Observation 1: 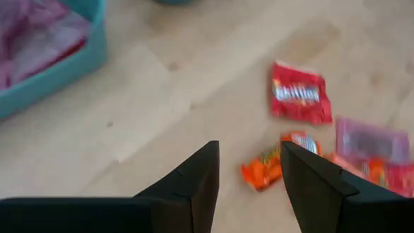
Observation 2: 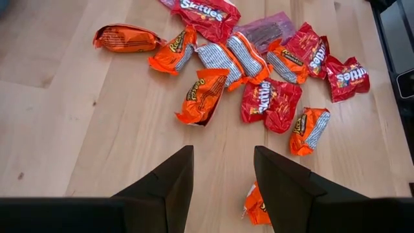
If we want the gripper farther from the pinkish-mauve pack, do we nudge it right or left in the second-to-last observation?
Left
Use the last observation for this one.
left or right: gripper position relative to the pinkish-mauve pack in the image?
Left
